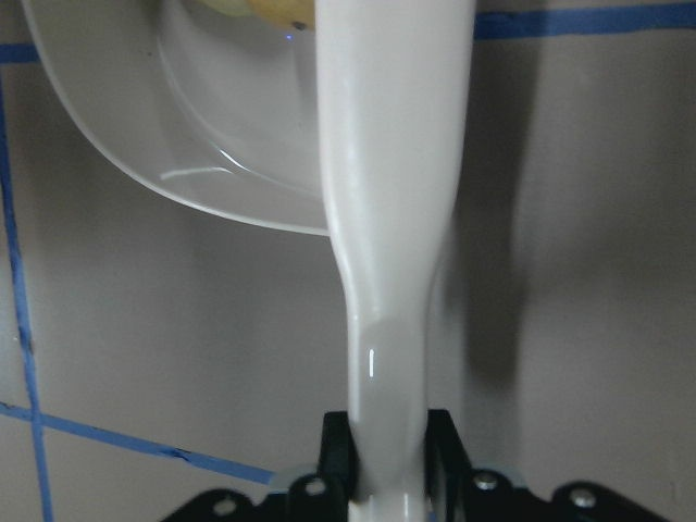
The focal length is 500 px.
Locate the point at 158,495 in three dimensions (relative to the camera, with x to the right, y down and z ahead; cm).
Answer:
(-12.4, 15.0, 31.6)

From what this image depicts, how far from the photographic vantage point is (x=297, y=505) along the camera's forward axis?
0.349ft

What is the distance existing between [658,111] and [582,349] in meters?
0.101

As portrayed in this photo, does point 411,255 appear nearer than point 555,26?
Yes

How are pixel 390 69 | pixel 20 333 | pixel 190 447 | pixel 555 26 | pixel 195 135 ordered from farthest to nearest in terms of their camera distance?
pixel 20 333 → pixel 190 447 → pixel 195 135 → pixel 555 26 → pixel 390 69

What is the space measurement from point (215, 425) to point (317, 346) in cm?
8.6

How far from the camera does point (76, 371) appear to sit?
31.7 cm

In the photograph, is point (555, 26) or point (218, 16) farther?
point (218, 16)

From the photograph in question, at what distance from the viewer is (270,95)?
0.237 meters

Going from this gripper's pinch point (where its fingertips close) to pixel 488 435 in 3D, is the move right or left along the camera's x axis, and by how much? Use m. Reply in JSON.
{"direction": "right", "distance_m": 0.053}

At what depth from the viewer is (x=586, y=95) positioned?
0.198 metres

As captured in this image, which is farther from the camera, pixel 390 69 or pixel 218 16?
pixel 218 16

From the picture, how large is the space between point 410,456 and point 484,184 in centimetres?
12.1

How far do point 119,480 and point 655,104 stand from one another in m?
0.361

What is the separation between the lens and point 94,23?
8.95 inches

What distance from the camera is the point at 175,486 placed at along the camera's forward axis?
12.20 inches

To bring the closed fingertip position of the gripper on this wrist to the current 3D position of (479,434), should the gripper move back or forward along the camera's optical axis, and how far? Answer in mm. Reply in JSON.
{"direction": "forward", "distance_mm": 81}

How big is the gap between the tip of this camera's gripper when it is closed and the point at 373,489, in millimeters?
17

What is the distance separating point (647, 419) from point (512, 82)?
0.507 ft

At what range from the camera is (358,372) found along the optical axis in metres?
0.147

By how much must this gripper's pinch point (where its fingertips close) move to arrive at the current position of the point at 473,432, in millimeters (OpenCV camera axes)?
(46, 24, 82)

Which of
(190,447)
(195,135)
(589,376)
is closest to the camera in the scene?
(589,376)

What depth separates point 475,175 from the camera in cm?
21.7

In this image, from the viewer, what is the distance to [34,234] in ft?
0.998

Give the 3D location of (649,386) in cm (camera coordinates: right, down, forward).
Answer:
(12.5, 5.5, 21.2)

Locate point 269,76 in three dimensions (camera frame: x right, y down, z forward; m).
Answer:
(-0.040, -0.085, 0.236)

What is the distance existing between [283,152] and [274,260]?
0.179 ft
